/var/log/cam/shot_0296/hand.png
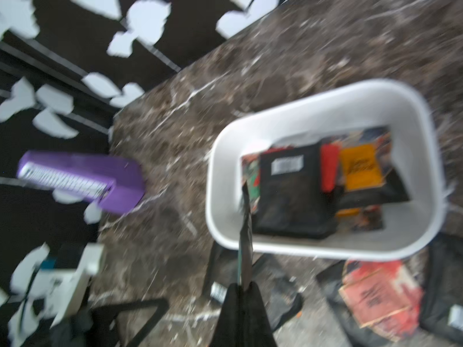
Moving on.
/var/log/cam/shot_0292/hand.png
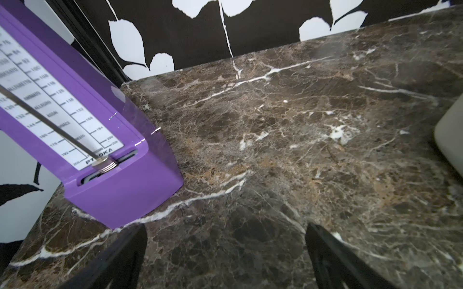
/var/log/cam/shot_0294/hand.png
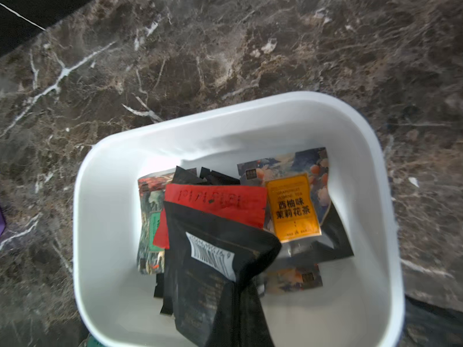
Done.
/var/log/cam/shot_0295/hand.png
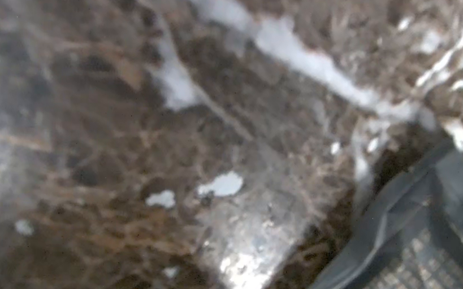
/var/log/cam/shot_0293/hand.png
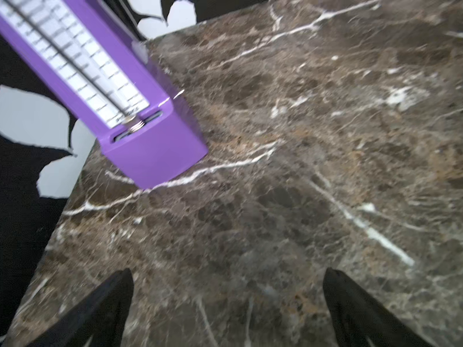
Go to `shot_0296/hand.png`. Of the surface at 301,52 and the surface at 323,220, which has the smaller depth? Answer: The surface at 323,220
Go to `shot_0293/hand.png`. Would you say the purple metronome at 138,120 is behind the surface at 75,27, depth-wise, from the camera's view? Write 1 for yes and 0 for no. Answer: 1
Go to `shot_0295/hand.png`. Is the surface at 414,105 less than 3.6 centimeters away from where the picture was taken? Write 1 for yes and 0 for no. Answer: 0
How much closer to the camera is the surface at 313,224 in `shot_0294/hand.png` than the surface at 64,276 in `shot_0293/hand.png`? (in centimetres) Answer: 5.4 centimeters
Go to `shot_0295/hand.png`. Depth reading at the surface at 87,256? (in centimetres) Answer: 7.0 centimeters
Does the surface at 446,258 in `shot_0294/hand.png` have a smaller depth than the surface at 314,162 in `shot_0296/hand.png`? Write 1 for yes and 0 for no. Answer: 1
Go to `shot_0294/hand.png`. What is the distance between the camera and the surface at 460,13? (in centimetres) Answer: 15.5 centimeters
